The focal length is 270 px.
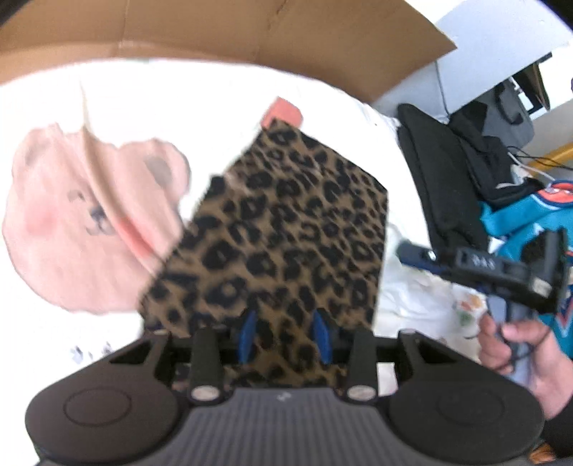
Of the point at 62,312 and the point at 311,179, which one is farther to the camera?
the point at 311,179

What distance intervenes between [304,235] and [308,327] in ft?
0.26

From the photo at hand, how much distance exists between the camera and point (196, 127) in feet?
0.79

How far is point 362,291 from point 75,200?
0.28 m

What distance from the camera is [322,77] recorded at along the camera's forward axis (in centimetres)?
35.7

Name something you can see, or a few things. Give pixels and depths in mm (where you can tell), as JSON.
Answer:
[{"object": "folded leopard-print garment", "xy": [287, 222], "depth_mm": 223}, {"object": "white bedspread", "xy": [215, 100], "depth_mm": 260}, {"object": "teal garment", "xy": [519, 215]}]

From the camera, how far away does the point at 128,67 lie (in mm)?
219

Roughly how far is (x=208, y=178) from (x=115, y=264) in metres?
0.11

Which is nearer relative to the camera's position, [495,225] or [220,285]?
[220,285]

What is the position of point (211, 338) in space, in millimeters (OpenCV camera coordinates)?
(-26, 31, 91)

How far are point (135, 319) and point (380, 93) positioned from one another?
0.48 meters

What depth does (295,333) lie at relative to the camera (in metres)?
0.20

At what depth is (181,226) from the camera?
0.687ft

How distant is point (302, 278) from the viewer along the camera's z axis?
0.723 feet

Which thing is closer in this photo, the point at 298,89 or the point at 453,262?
the point at 453,262

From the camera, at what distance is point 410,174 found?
363mm

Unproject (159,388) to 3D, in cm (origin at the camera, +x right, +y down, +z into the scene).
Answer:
(-3.2, 3.5, 5.7)

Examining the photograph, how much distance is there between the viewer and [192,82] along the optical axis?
10.00 inches
